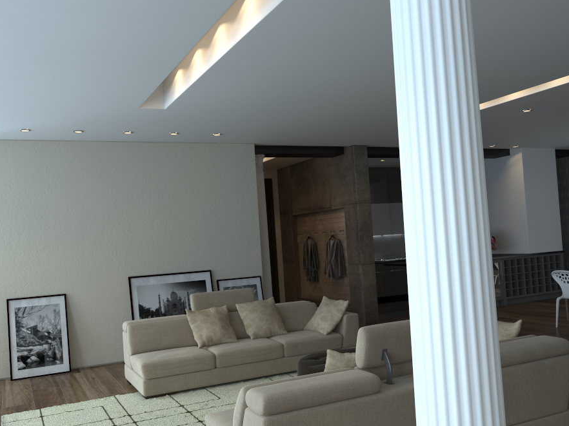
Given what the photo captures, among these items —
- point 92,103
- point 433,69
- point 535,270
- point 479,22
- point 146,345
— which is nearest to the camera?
point 433,69

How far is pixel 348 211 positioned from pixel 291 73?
4795 millimetres

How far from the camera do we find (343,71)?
5.24 metres

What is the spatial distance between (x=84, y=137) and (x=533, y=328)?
22.3 feet

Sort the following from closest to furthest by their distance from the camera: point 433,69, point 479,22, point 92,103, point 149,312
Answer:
point 433,69, point 479,22, point 92,103, point 149,312

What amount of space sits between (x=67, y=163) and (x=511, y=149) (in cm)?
836

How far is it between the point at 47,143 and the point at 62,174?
438 mm

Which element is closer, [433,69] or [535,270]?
[433,69]

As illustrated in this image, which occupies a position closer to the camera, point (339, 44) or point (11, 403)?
point (339, 44)

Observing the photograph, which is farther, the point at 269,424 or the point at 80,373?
the point at 80,373

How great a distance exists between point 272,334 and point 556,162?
8.90 metres

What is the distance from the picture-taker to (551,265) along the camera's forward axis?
1157 cm

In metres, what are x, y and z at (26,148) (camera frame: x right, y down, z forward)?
(-3.31, -0.83, 7.28)

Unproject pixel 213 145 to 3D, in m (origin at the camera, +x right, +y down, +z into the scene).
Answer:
(-1.04, -1.00, 8.42)

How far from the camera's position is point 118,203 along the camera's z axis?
7745 mm

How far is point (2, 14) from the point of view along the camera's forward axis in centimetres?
350

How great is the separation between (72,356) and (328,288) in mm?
4845

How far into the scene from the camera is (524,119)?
8.25 meters

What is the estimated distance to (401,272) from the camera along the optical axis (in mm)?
12551

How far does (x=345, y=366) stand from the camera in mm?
3608

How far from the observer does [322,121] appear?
7.40 meters

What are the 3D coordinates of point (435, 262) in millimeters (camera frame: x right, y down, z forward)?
(293, 96, 1112)

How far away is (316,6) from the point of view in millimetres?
3716
